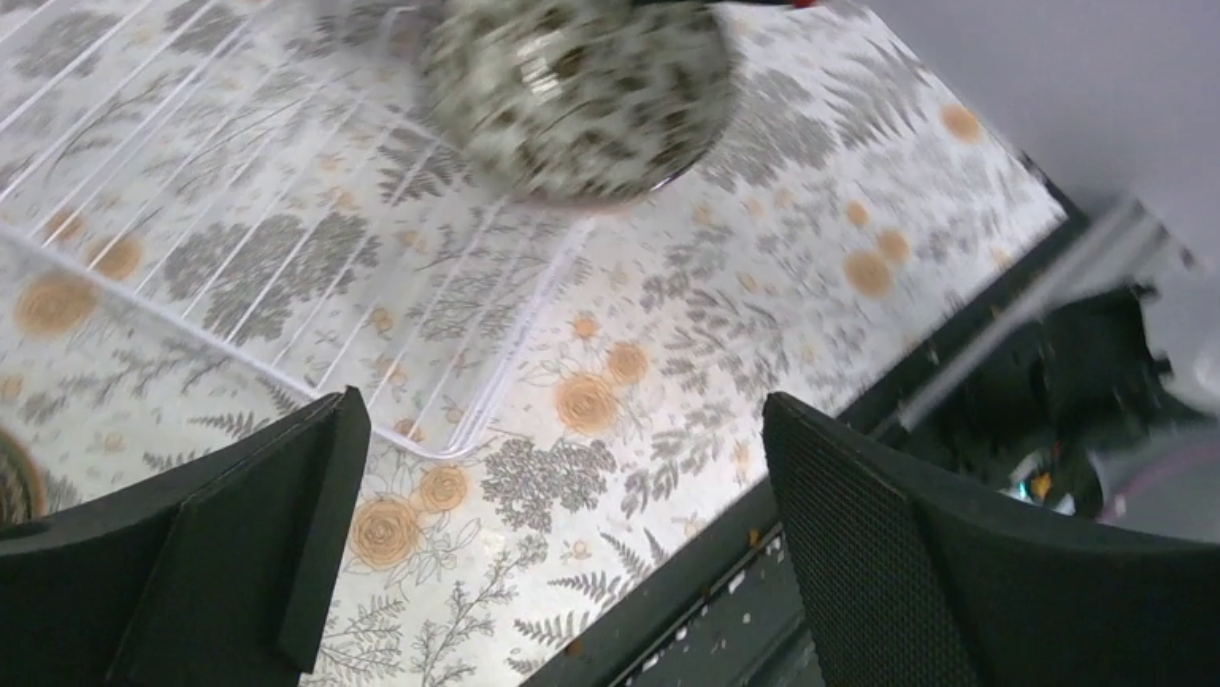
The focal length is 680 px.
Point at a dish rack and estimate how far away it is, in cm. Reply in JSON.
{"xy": [224, 178], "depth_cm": 45.5}
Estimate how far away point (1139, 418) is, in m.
0.378
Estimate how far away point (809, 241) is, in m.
0.542
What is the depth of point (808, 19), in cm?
64.5
